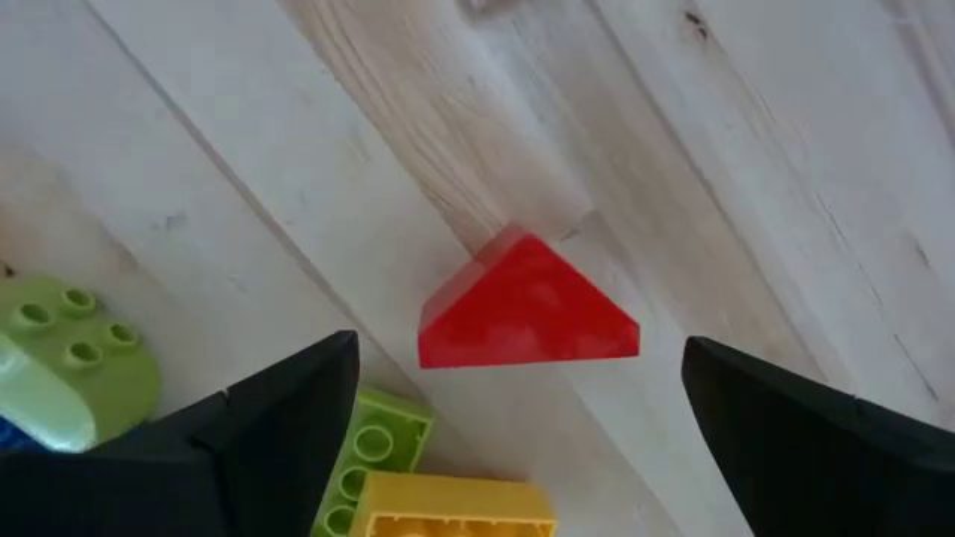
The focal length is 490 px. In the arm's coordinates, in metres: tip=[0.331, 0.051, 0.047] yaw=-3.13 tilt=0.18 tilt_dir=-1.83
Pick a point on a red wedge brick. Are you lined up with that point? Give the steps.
Red wedge brick: pixel (525, 305)
Spot straight below the gripper: (511, 320)
Gap right in the picture ~ 0.004 m
Gap up in the picture ~ 0.004 m
Picture right, in the arm's axes = (cos(yaw), sin(yaw)) = (cos(-3.13), sin(-3.13)) = (-1.000, -0.012)
Picture up, in the arm's axes = (-sin(yaw), cos(yaw)) = (0.012, -1.000)
Move = gap right * picture right + gap up * picture up = 0.004 * (-1.000, -0.012) + 0.004 * (0.012, -1.000) = (-0.004, -0.004) m
Goal = tip + move = (0.331, 0.051) + (-0.004, -0.004) = (0.327, 0.047) m
Length of the move = sqrt((-0.004)**2 + (-0.004)**2) = 0.006 m
Lined up (within 0.02 m)? 0.006 < 0.02, so yes
